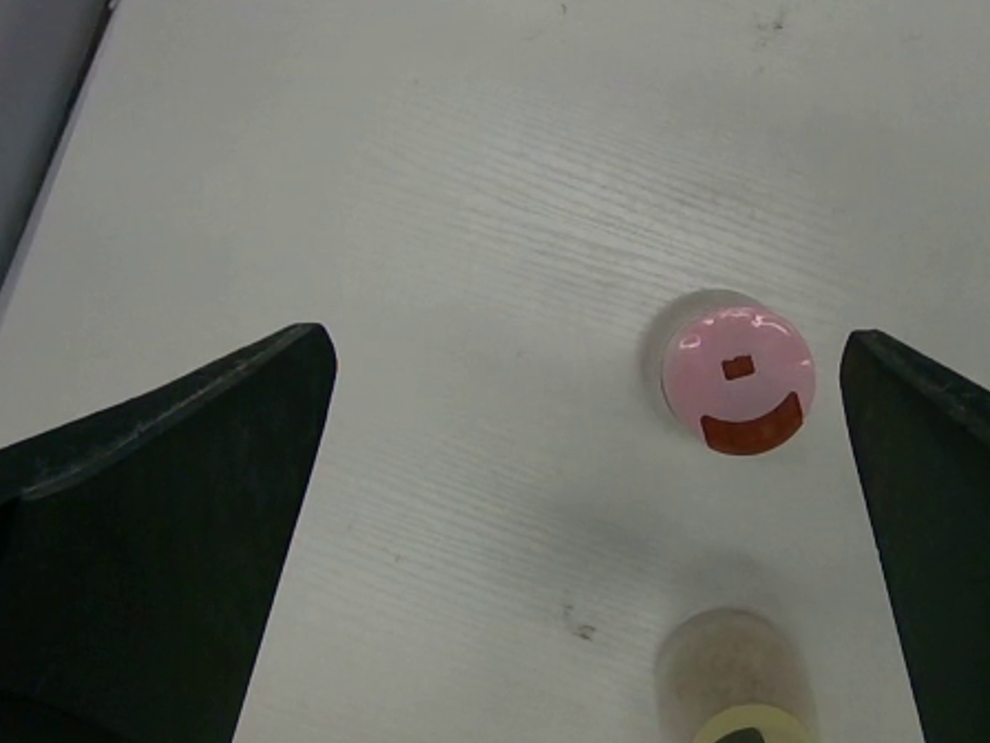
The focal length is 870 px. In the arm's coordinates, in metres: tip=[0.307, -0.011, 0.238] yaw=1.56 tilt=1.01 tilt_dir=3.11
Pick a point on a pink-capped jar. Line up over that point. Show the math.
Pink-capped jar: pixel (736, 372)
Where the gripper would land: (597, 352)
Offset right in the image ≈ 0.044 m
Offset up in the image ≈ -0.007 m
Image right, in the arm's axes = (cos(yaw), sin(yaw)) = (cos(1.56), sin(1.56)) = (0.011, 1.000)
Image up, in the arm's axes = (-sin(yaw), cos(yaw)) = (-1.000, 0.011)
Move = offset right × image right + offset up × image up = 0.044 × (0.011, 1.000) + (-0.007) × (-1.000, 0.011) = (0.007, 0.044) m
Goal = tip + move = (0.307, -0.011) + (0.007, 0.044) = (0.314, 0.033) m
Length of the move = √(0.007² + 0.044²) = 0.045 m
Lined up before moving (within 0.02 m)? 0.045 ≥ 0.02, so no
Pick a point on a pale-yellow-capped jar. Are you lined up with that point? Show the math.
Pale-yellow-capped jar: pixel (741, 686)
Where the gripper would land: (597, 352)
Offset right in the image ≈ 0.051 m
Offset up in the image ≈ -0.114 m
Image right, in the arm's axes = (cos(yaw), sin(yaw)) = (cos(1.56), sin(1.56)) = (0.011, 1.000)
Image up, in the arm's axes = (-sin(yaw), cos(yaw)) = (-1.000, 0.011)
Move = offset right × image right + offset up × image up = 0.051 × (0.011, 1.000) + (-0.114) × (-1.000, 0.011) = (0.115, 0.050) m
Goal = tip + move = (0.307, -0.011) + (0.115, 0.050) = (0.422, 0.039) m
Length of the move = √(0.115² + 0.050²) = 0.125 m
Lined up (within 0.02 m)? 0.125 ≥ 0.02, so no
